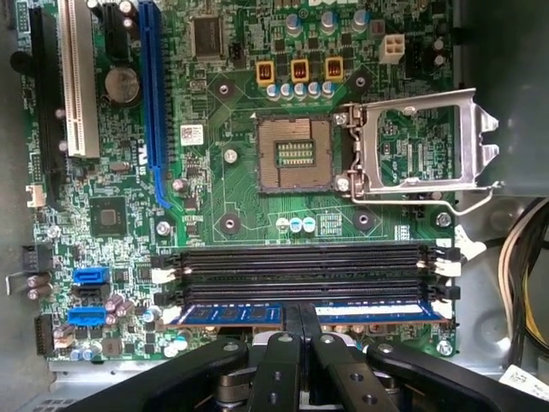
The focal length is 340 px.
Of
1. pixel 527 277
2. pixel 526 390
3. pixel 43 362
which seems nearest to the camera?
pixel 526 390

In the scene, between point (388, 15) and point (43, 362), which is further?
point (43, 362)

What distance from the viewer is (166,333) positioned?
20.0 centimetres

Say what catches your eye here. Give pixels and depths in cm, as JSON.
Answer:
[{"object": "CPU socket", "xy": [296, 154], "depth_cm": 18.8}, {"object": "ram", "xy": [232, 312], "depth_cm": 18.2}, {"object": "green motherboard", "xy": [214, 206], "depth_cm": 19.4}, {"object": "white end clips", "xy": [442, 267], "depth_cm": 17.3}]

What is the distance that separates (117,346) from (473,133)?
226mm

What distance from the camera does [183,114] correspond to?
0.629 feet

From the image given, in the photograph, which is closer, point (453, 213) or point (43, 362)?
point (453, 213)

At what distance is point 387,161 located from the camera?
0.610 ft

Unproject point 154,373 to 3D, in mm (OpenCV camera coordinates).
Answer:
(-33, 45, 92)

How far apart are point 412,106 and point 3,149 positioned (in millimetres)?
222

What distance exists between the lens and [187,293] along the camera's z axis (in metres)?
0.191

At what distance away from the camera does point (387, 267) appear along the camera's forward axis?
0.185 meters

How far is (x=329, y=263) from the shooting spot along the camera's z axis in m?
0.187

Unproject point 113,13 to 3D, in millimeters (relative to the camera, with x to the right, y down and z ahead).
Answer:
(-87, -106, 182)

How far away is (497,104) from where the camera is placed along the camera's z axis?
157 mm

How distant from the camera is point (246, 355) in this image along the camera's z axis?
0.108 metres

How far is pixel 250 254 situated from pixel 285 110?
8.2cm

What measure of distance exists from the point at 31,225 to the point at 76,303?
0.177 ft
